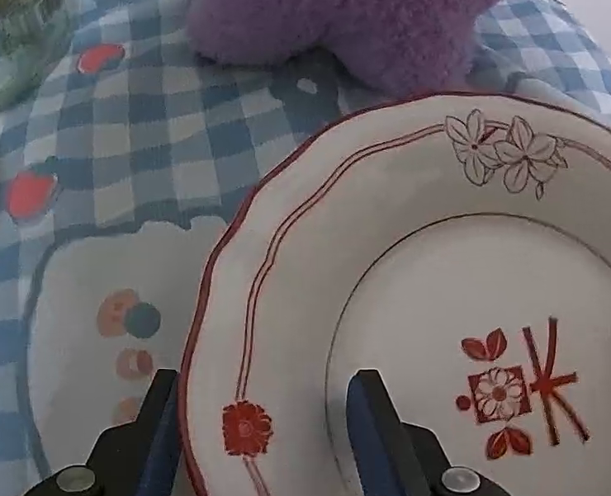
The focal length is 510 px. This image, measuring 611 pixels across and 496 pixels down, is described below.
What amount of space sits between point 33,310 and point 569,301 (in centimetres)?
16.7

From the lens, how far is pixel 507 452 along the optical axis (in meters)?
0.12

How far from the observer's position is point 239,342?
0.357 ft

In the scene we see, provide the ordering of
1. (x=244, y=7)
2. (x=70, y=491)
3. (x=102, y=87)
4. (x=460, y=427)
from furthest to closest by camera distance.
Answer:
1. (x=102, y=87)
2. (x=244, y=7)
3. (x=460, y=427)
4. (x=70, y=491)

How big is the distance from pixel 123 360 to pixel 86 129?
3.73 inches

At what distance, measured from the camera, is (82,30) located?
0.21m

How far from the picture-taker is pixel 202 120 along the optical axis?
7.13 inches

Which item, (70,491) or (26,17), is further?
(26,17)

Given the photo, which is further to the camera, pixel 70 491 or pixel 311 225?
pixel 311 225

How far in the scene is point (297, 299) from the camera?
12.3cm

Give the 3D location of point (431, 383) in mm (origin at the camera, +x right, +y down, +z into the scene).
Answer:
(34, 36, 130)

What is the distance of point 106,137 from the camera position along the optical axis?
176mm

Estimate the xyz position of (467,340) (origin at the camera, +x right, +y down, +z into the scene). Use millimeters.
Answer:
(46, 26, 137)

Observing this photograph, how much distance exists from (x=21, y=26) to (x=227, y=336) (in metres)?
0.16

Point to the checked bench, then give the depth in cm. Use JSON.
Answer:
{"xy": [91, 139], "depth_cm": 17.5}

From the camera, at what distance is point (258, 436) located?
10.1cm

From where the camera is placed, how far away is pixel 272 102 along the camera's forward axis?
0.18 m

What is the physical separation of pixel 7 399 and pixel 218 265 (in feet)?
0.26
